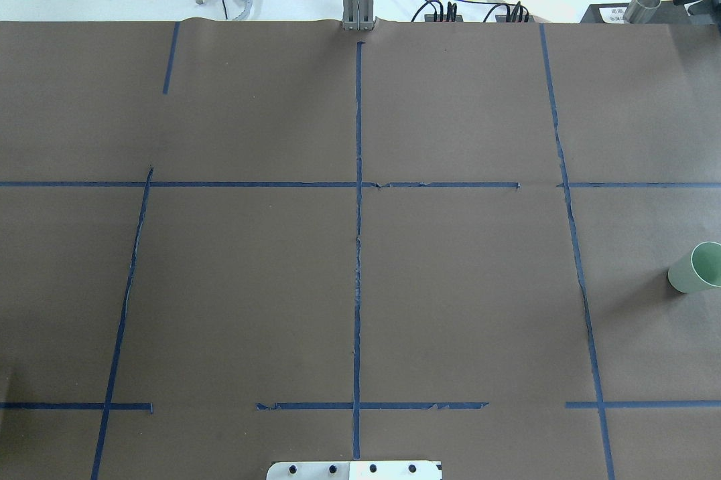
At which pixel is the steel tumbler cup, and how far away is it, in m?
(636, 13), 1.077 m
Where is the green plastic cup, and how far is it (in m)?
(709, 265), 0.806 m
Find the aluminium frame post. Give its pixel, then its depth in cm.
(357, 15), 99.2 cm
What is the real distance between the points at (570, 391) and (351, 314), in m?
0.381
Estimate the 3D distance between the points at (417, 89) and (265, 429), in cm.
71.0
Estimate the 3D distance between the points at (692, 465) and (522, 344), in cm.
30.8
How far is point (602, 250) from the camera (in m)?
0.856
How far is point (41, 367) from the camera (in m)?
0.770
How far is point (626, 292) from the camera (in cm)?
82.6
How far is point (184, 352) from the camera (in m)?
0.786
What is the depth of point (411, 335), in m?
0.796
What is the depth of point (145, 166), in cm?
90.3
